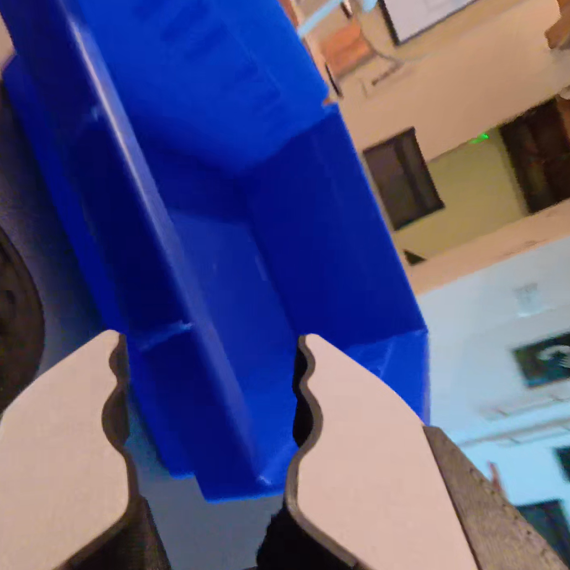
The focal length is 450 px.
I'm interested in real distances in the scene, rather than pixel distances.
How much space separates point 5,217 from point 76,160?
0.035m

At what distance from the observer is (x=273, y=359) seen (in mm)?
335

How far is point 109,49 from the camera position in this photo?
21.5cm

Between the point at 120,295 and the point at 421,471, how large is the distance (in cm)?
11.6

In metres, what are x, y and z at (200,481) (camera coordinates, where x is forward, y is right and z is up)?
(0.149, -0.030, -0.072)

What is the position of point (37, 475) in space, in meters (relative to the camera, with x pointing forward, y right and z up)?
(0.068, -0.043, -0.033)

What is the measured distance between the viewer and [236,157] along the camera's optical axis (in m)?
0.382

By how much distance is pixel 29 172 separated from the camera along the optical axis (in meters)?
0.180

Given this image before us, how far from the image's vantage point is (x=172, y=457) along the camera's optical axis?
0.166m

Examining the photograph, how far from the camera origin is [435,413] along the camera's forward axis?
4.791 m

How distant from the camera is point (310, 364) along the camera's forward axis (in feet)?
0.370

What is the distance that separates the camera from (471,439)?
15.607 ft

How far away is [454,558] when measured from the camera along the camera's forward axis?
0.065 meters

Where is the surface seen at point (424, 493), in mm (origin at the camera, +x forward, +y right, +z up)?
(76, 24, -37)
